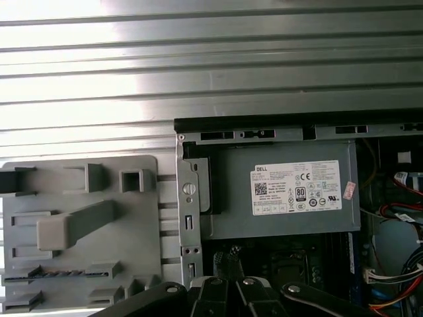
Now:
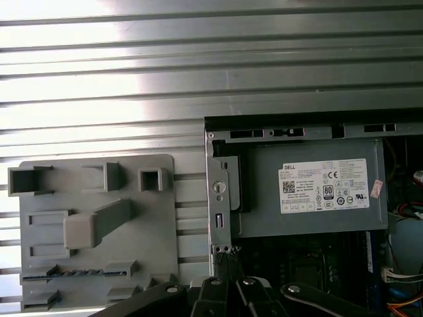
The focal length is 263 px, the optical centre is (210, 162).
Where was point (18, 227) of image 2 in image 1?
[2, 228]
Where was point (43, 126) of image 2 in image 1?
[27, 127]
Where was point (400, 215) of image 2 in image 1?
[382, 216]
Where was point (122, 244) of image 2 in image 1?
[105, 245]
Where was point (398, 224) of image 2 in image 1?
[382, 225]
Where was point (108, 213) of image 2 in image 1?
[86, 214]
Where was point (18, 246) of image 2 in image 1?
[2, 247]
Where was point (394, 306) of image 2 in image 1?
[375, 307]
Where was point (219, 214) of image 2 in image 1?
[188, 216]
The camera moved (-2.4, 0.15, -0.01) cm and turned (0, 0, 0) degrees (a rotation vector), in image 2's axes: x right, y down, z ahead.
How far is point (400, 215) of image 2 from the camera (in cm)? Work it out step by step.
Same point in image 1: (382, 216)
Lens distortion: small
Without the rotation = (382, 216) rotated by (0, 0, 0) degrees = (382, 216)
Shift in x = 382 - 400 = -18 px
Pixels from centre = 382 - 210 = 172 px
Depth = (focal length * move right - pixels from centre * move ahead) / shift = (263 * (-2.4) - 172 * (-0.01)) / (-18) = (-631.2 - (-1.72)) / (-18) = -629.48 / (-18) = 35.0 cm
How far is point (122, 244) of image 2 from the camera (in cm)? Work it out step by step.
Same point in image 1: (105, 245)
Lens distortion: small
Without the rotation = (105, 245) rotated by (0, 0, 0) degrees = (105, 245)
Shift in x = 105 - 122 = -17 px
Pixels from centre = 105 - 210 = -105 px
Depth = (focal length * move right - pixels from centre * move ahead) / shift = (263 * (-2.4) - (-105) * (-0.01)) / (-17) = (-631.2 - 1.05) / (-17) = -632.25 / (-17) = 37.2 cm
